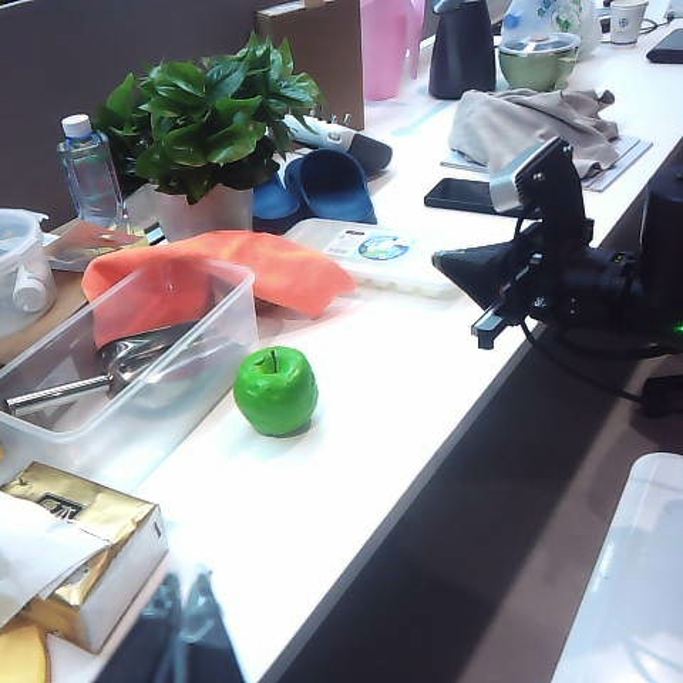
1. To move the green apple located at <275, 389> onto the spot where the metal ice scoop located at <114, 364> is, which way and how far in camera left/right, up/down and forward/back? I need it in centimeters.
16.4 cm left / 1.8 cm up / 10.0 cm forward
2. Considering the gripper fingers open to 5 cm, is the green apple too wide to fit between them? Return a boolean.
True
